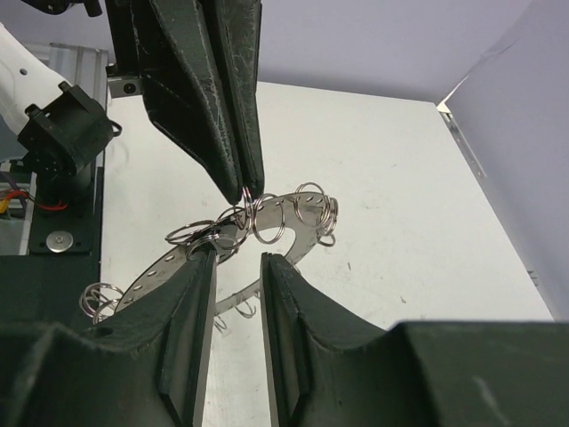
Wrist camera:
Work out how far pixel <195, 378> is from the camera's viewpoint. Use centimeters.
10.2 cm.

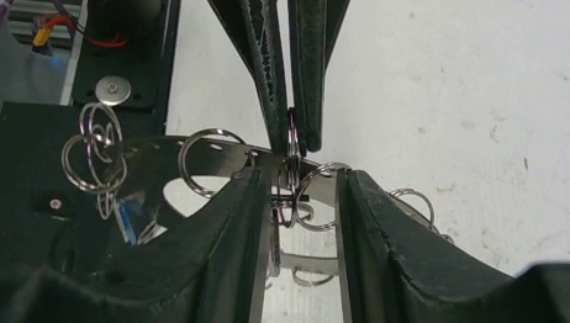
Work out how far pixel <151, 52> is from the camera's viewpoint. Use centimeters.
49.1 cm.

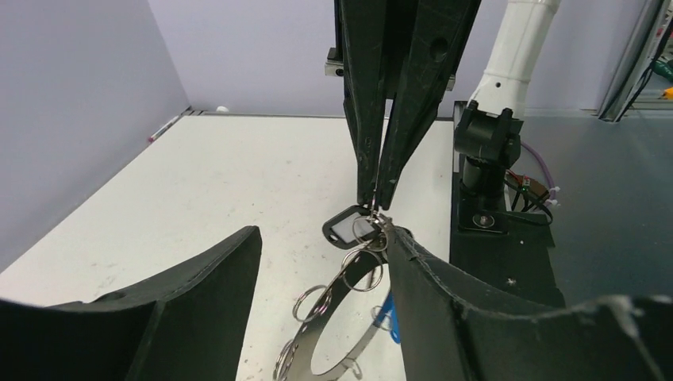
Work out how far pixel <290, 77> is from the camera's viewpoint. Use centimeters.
86.4 cm.

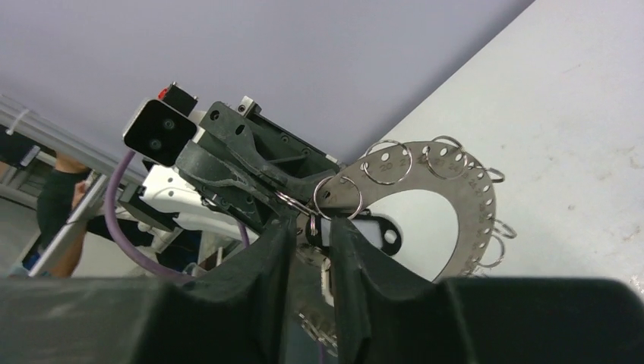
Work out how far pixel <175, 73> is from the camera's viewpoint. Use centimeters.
57.6 cm.

